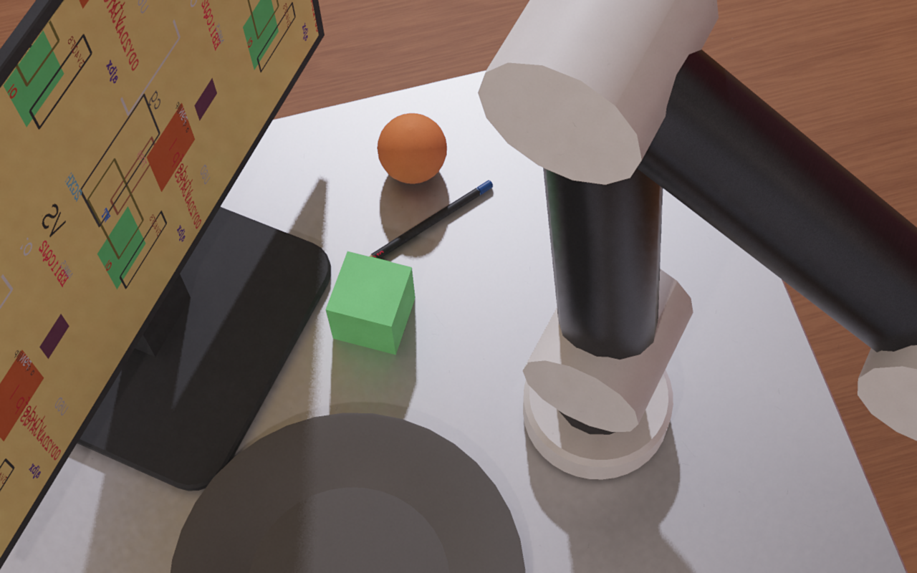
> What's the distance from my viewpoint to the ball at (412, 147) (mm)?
About 1049 mm
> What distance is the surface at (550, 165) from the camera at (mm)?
About 645 mm
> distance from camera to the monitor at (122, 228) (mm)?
About 868 mm
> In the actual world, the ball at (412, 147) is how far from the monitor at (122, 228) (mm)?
About 266 mm
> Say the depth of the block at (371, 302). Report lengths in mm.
About 990 mm
